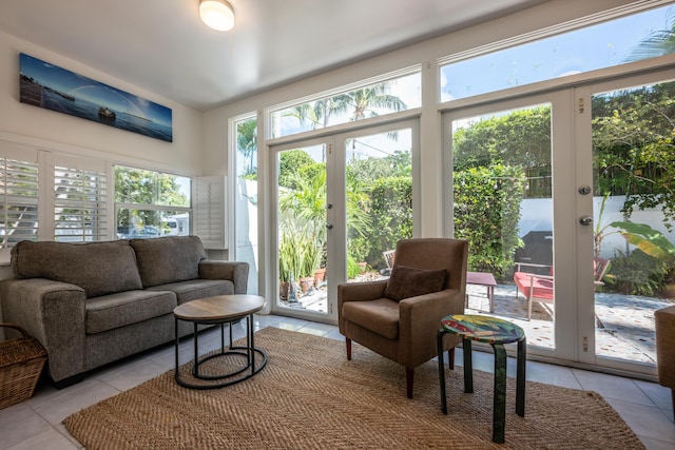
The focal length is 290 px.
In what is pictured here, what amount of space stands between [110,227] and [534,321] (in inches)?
157

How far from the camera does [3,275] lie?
7.59 ft

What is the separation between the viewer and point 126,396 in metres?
1.71

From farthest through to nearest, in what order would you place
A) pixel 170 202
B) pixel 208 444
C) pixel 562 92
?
pixel 170 202 > pixel 562 92 > pixel 208 444

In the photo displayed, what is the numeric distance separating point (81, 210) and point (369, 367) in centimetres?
301

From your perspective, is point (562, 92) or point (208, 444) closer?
point (208, 444)

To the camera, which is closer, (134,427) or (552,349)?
(134,427)

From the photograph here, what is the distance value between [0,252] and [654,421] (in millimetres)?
4398

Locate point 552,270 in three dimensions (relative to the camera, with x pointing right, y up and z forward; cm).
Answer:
(159, -34, 214)

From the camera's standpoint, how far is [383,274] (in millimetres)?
2795

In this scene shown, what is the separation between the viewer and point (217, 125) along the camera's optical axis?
3.84m

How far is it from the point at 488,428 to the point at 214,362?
5.95 ft

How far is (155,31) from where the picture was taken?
2.33m

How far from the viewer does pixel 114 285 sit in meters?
2.45

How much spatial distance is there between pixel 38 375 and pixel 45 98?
232cm

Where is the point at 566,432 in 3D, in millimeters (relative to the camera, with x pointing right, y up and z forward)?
(1105, -1001, 1392)

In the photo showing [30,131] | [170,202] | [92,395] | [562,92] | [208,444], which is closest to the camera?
[208,444]

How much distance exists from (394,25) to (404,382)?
2635mm

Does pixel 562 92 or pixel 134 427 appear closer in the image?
pixel 134 427

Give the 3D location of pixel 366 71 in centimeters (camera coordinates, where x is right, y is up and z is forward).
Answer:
(28, 149, 279)

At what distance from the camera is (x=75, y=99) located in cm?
274

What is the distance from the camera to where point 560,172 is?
2.09m

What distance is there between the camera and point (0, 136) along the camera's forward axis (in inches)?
90.6
